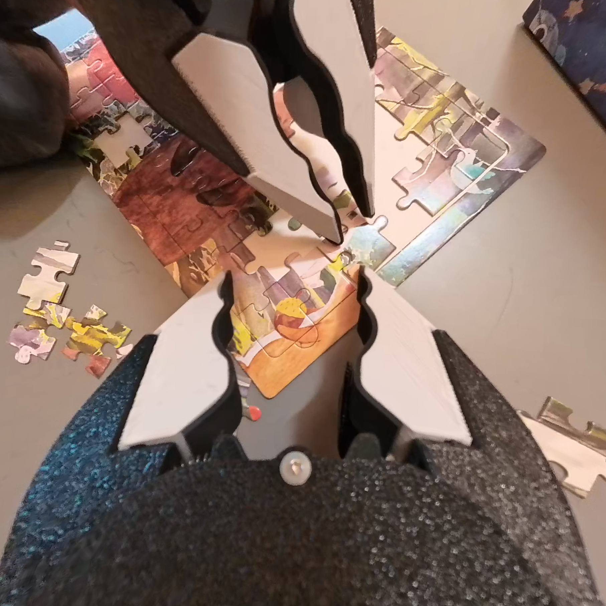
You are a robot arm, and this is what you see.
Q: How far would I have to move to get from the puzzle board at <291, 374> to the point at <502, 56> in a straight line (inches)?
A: 9.4 inches
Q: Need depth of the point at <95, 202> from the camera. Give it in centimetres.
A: 18.0 centimetres
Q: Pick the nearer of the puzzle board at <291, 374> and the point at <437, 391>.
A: the point at <437, 391>
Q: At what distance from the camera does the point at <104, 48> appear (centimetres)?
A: 20.0 centimetres
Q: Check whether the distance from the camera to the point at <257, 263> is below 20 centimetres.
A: yes
